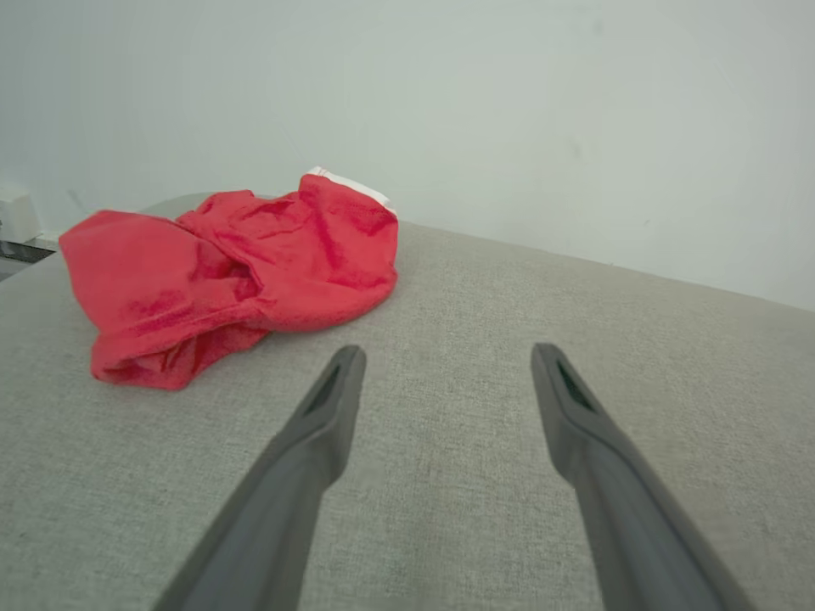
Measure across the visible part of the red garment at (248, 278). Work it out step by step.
True size ≈ 18.3 cm
Endpoints: (84, 310), (395, 251)
Size in pixels = √((395 − 84)² + (310 − 251)²) = 317 px
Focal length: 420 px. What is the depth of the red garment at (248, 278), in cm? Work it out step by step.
Distance = focal length × true size ÷ size in pixels = 420 × 18.3 ÷ 317 = 24.2 cm
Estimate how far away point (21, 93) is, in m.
0.654
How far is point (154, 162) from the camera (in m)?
0.709
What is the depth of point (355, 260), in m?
0.286
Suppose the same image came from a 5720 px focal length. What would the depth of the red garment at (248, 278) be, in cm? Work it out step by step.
Distance = focal length × true size ÷ size in pixels = 5720 × 18.3 ÷ 317 = 330.2 cm
